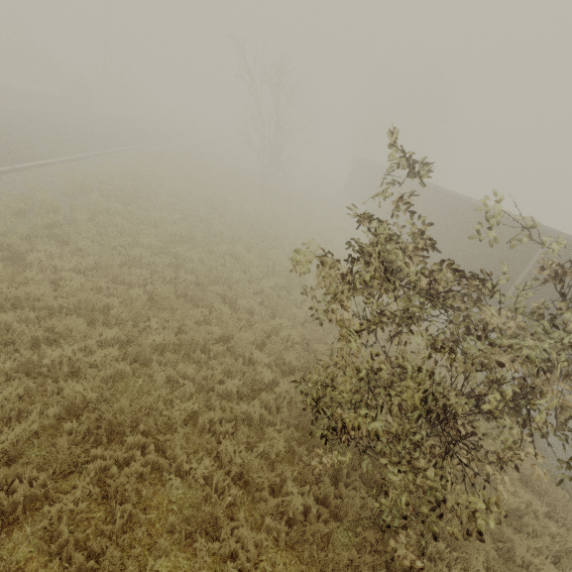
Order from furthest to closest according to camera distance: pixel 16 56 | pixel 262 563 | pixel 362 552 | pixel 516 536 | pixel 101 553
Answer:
1. pixel 16 56
2. pixel 516 536
3. pixel 362 552
4. pixel 262 563
5. pixel 101 553

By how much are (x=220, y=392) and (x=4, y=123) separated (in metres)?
20.6

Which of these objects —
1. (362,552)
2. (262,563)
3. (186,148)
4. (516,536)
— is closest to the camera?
(262,563)

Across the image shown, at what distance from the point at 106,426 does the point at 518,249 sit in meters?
14.3

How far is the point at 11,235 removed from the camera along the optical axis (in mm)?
8639

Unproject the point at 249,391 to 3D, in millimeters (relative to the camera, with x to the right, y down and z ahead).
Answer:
(-779, 2230, 6843)

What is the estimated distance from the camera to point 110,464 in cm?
497

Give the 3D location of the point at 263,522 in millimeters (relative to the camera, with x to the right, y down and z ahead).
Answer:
(-362, 3773, 5186)

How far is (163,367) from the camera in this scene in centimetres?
689

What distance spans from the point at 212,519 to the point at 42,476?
2404mm

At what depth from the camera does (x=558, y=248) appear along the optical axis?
433 centimetres

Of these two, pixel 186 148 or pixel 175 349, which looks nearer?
pixel 175 349

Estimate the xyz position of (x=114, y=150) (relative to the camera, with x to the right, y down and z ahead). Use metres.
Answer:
(-11.44, -9.09, 21.03)

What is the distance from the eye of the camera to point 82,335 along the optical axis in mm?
6629

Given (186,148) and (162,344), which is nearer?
(162,344)

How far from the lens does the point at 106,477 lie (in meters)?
4.93

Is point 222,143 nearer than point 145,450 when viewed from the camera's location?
No

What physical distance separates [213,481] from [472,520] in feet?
11.8
